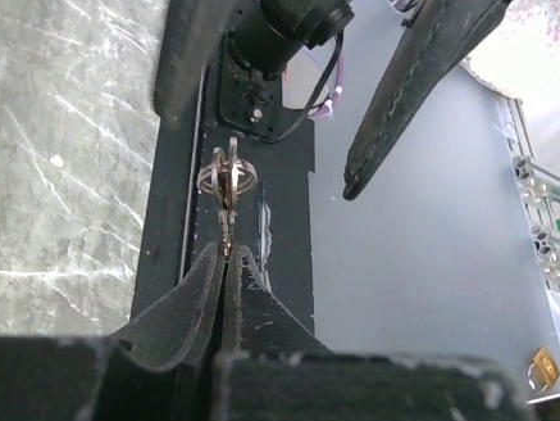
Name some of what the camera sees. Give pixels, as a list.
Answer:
- small split ring (227, 177)

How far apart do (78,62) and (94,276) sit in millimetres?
183

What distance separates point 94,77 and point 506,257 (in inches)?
20.97

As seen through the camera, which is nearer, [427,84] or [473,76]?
[427,84]

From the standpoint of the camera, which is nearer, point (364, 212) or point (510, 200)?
point (364, 212)

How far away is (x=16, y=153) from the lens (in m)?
0.344

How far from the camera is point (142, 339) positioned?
79 mm

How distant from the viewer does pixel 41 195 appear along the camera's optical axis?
1.125 ft

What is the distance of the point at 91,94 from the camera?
0.399 meters

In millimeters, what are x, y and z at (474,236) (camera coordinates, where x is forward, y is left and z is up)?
(628, -238, -32)

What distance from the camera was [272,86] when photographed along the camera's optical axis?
0.512m

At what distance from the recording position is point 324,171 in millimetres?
516

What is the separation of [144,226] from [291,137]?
19.1 cm

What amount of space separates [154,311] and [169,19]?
0.060 meters

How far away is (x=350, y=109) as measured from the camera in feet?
1.918

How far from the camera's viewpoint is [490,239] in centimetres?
64.5

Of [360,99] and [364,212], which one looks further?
[360,99]

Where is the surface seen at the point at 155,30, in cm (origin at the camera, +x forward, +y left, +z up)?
(46.7, 11.9, 17.2)
